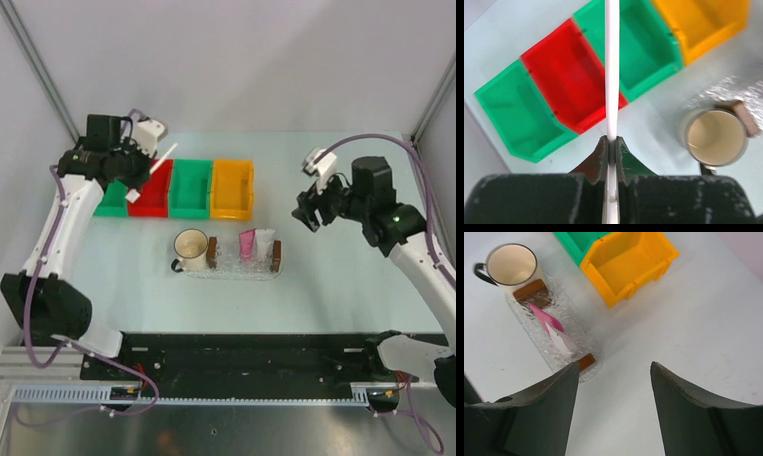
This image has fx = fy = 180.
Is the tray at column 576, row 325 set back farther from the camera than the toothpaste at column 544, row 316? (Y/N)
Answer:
Y.
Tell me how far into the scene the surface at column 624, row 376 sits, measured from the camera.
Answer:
393 millimetres.
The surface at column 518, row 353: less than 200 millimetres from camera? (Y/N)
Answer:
N.
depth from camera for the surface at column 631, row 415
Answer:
378 millimetres.
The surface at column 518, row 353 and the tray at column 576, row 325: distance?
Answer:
135 millimetres.
